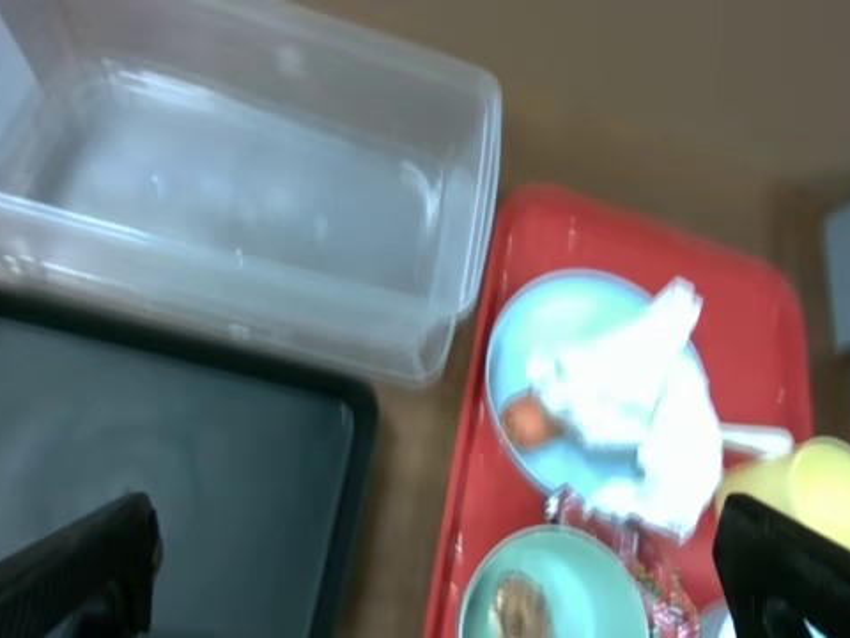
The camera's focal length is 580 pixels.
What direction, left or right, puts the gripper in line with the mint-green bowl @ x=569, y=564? right
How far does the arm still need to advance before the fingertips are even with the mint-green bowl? 184 mm
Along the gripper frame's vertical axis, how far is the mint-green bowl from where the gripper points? 223 mm down
